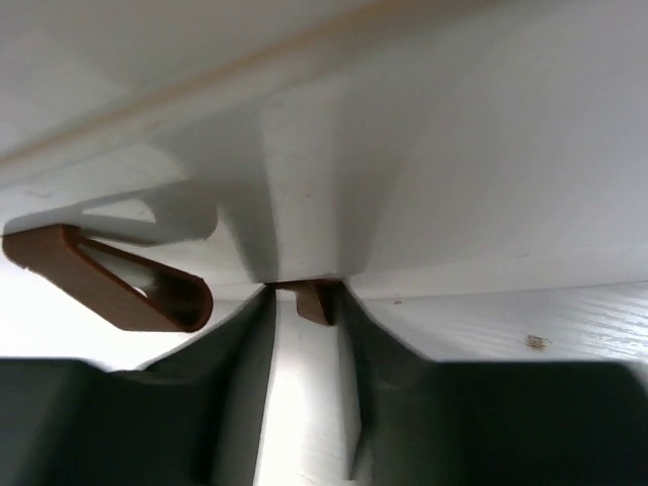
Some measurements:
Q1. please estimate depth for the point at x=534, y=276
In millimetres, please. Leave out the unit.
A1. 127

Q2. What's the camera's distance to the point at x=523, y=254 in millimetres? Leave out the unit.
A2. 109

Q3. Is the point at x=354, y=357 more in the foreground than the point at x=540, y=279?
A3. yes

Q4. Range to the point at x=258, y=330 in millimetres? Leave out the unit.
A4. 104

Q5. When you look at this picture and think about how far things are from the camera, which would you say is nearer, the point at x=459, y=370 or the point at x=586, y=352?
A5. point at x=459, y=370

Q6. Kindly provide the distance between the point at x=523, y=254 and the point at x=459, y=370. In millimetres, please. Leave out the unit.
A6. 87

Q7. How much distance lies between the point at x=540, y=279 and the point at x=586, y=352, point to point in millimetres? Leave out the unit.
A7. 30

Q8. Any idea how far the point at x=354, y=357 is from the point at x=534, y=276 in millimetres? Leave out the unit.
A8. 76

